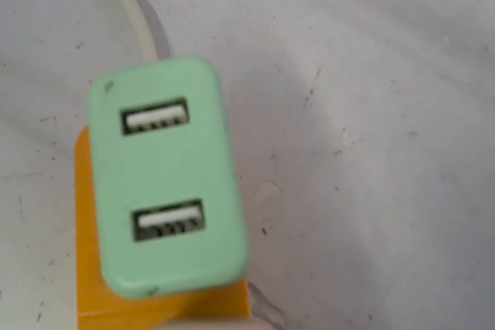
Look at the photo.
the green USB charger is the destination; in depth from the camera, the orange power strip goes closer
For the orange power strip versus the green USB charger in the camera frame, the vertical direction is down.
